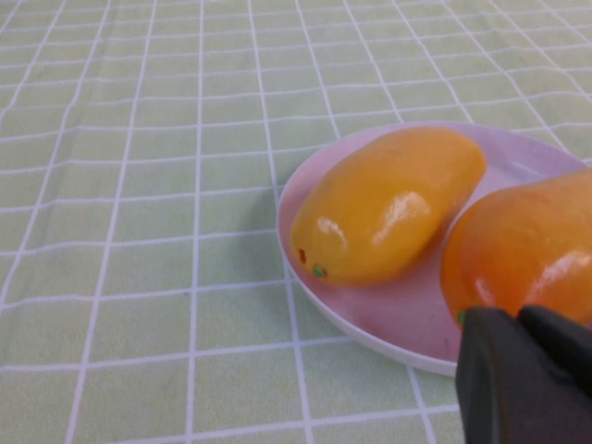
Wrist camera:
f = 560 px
Operator: On the screen, which way vertically is the pink plate @ (401,319) from the glossy fruit @ (376,213)? Up or down?
Robot: Down.
Operator: Which way sideways should the pink plate @ (401,319) move so that it sits halfway across the photo horizontally?
Robot: Left.
Operator: Is the glossy fruit @ (376,213) too wide to go between the gripper's fingers at their full opening of 5in?
Robot: No.
